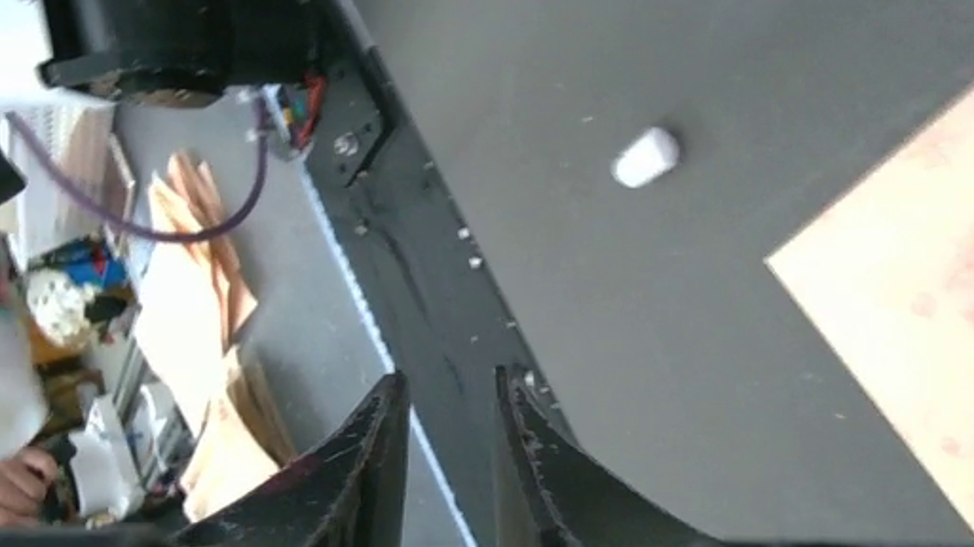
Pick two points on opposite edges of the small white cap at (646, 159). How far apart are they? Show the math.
Real size ~ 2.7 cm
Endpoints: (621, 182), (672, 137)
Apparent size = sqrt((672 - 621)**2 + (182 - 137)**2) = 68 px
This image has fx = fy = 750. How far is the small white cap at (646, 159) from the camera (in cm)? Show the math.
Depth = focal length * real size / apparent size = 750 * 2.7 / 68 = 29.8 cm
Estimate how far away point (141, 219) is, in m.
0.810
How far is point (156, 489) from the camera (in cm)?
93.5
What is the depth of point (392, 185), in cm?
43.8
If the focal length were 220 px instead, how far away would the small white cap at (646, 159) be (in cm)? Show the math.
Depth = focal length * real size / apparent size = 220 * 2.7 / 68 = 8.7 cm
